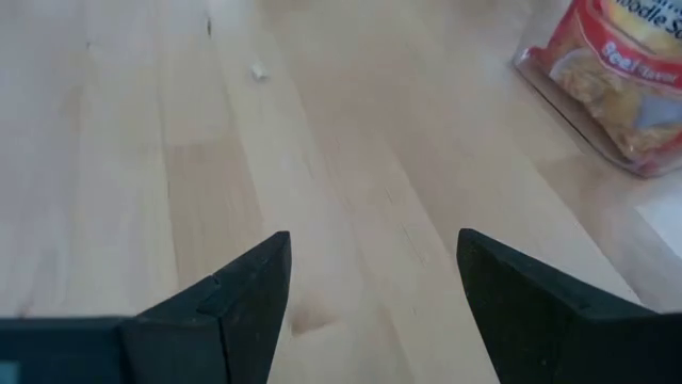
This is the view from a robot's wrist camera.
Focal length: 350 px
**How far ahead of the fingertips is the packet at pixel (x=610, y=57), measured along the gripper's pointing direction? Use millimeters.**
164mm

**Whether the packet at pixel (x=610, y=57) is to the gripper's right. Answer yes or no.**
Yes

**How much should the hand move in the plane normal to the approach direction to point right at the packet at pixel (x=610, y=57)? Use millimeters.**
178mm right, 61mm up

